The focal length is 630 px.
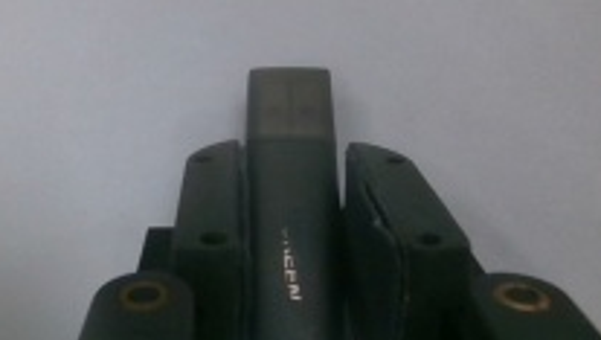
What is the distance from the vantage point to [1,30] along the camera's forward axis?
14.0 cm

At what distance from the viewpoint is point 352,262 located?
0.089 metres

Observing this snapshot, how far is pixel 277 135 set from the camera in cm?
9.7

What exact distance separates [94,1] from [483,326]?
0.116m

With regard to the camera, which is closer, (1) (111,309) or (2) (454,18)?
(1) (111,309)

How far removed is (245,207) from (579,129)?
7.3cm

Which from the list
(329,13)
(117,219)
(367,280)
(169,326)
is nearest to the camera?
(169,326)

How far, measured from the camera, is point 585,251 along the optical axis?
11.6 cm

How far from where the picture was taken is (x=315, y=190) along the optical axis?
9.4cm

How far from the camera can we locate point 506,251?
0.116m

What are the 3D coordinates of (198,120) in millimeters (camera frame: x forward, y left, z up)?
(129, 21, 10)

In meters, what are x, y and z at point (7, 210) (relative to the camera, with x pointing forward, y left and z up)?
(0.120, 0.058, -0.008)

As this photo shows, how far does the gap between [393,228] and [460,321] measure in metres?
0.013

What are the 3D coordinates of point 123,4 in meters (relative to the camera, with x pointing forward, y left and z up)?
(0.143, 0.041, 0.039)

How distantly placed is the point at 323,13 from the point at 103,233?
6.7 cm

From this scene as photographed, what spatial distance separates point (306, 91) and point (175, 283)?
0.045m

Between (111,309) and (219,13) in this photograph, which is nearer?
(111,309)

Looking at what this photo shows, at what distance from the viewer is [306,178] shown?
3.73 inches

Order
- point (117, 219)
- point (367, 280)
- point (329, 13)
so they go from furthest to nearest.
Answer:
point (329, 13) > point (117, 219) > point (367, 280)

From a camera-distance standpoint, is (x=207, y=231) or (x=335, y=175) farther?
(x=335, y=175)

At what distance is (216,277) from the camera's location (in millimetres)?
74

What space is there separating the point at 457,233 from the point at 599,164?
2.42 inches

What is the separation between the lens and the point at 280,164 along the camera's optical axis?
0.096m
